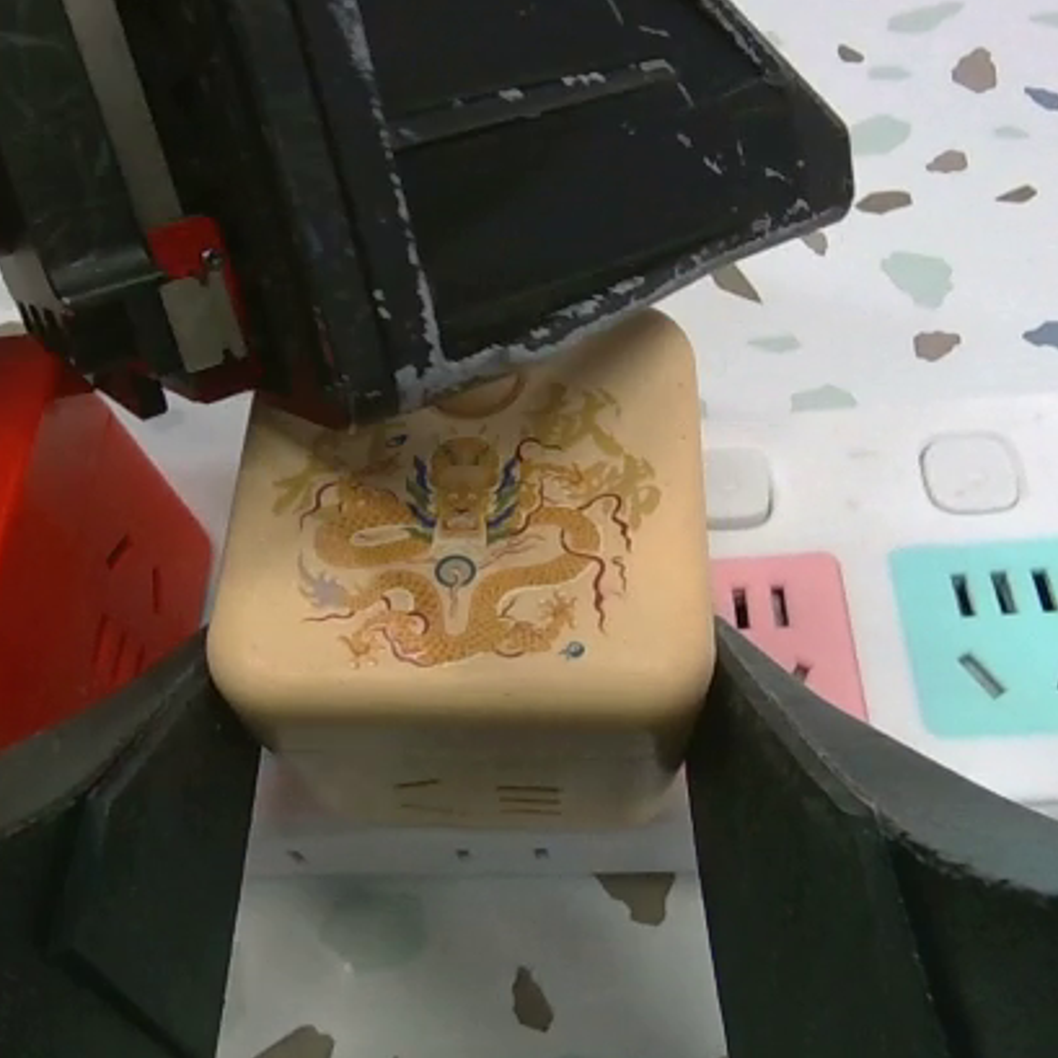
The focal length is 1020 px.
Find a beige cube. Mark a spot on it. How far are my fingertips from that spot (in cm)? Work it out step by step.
Where the fingertips would meet: pixel (468, 645), depth: about 14.9 cm
Beige cube: pixel (461, 624), depth: about 11.8 cm
Forward = object depth - fingertip depth = 11.8 - 14.9 = -3.1 cm
Right of the fingertips: about -0.1 cm
Down from the fingertips: about -0.6 cm
Straight-line distance = sqrt(forward^2 + right^2 + down^2) = sqrt((-3.1)^2 + (-0.1)^2 + (-0.6)^2) = 3.2 cm
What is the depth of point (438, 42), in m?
0.092
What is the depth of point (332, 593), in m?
0.120
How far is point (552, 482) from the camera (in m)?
0.127
